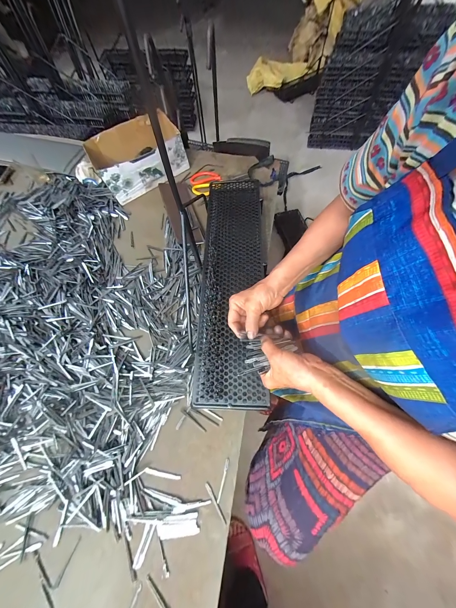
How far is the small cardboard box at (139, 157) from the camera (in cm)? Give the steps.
Edges: (79, 179), (175, 126)
Real span ≈ 36.2 cm
Span in pixels = √((175 - 79)² + (179 - 126)²) = 110 px
Focal length ≈ 210 px
Distance from the camera = focal length · real span / span in pixels = 210 · 36.2 / 110 = 69.1 cm
